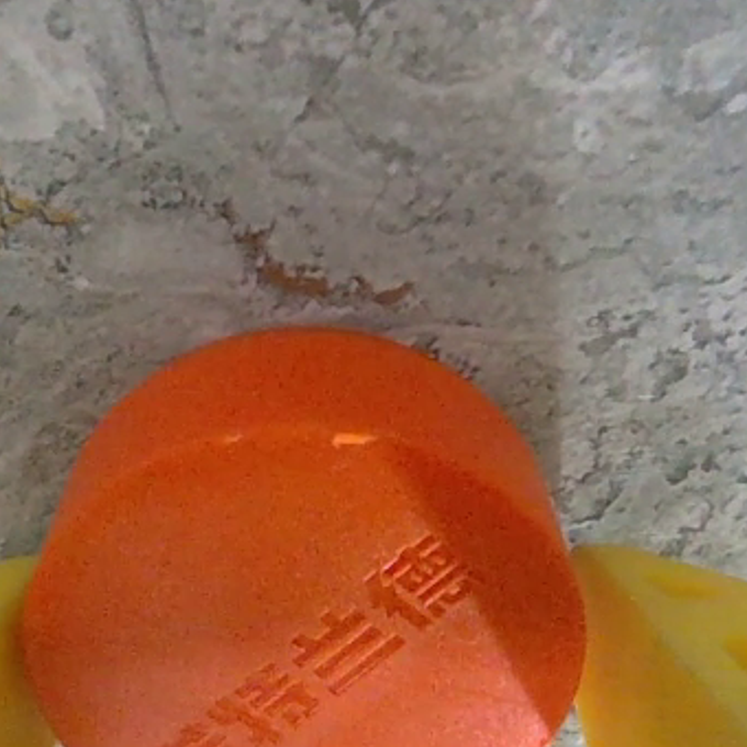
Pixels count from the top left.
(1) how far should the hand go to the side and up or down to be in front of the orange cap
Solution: 0.2 cm left; 1.5 cm up.
